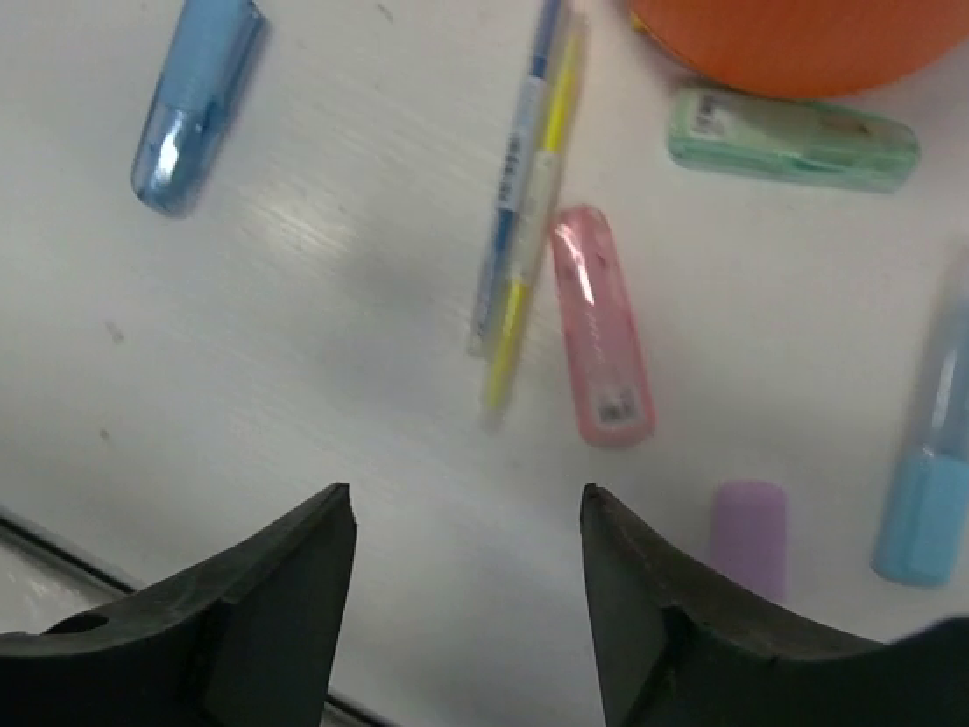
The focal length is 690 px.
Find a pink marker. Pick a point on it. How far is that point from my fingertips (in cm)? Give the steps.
Where the fingertips would meet: pixel (465, 504), depth ~ 14.9 cm
Pink marker: pixel (614, 407), depth ~ 23.8 cm
Ahead = object depth - fingertip depth = 23.8 - 14.9 = 8.9 cm
Right of the fingertips ~ 4.8 cm
Down from the fingertips ~ -2.2 cm
Straight-line distance = sqrt(ahead**2 + right**2 + down**2) = sqrt(8.9**2 + 4.8**2 + (-2.2)**2) = 10.3 cm
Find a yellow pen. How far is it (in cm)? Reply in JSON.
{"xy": [533, 226], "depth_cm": 24.8}
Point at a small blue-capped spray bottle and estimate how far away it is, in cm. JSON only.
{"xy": [938, 472], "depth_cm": 22.8}
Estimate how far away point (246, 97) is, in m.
0.261
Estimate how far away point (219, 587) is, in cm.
8.8
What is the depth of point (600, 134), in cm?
25.1
